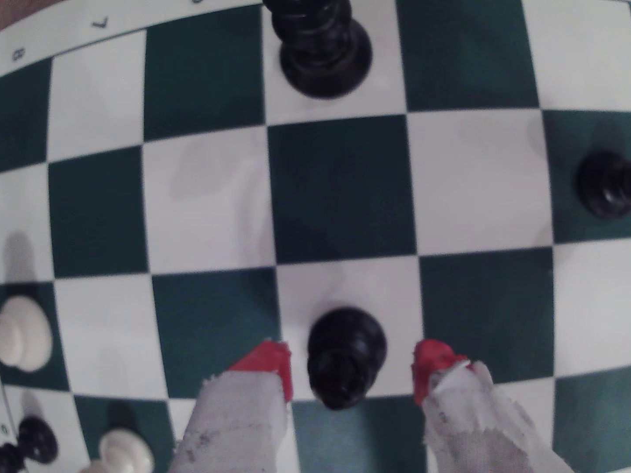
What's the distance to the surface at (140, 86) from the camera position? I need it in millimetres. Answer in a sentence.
Its depth is about 147 millimeters.
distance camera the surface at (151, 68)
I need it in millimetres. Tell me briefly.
Close to 146 millimeters.
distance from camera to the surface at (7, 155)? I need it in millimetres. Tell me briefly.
Approximately 154 millimeters.
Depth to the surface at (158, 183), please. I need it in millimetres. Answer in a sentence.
I'd estimate 147 millimeters.
